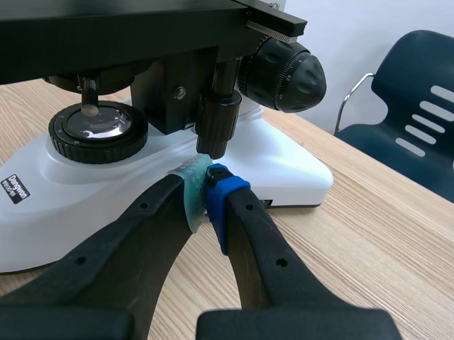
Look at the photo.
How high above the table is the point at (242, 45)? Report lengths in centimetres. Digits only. 15.8
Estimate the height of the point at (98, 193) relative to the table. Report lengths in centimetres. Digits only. 6.3
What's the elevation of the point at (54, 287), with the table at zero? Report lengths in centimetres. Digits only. 14.7
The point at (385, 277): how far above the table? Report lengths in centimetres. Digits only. 0.0
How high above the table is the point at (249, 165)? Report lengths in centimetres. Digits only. 5.1
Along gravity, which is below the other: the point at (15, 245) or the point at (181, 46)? point at (15, 245)
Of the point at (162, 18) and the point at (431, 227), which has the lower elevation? point at (431, 227)
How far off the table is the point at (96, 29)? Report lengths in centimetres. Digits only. 17.4
